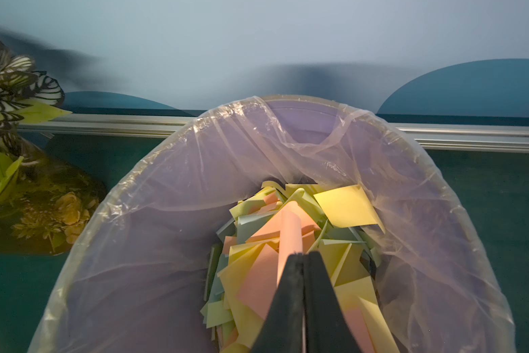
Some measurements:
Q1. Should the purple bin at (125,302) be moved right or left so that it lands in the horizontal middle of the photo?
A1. right

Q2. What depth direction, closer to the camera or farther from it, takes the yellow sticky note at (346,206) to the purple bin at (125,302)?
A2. closer

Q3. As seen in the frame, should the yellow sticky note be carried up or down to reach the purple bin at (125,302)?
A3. down

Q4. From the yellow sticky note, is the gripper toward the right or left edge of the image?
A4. left

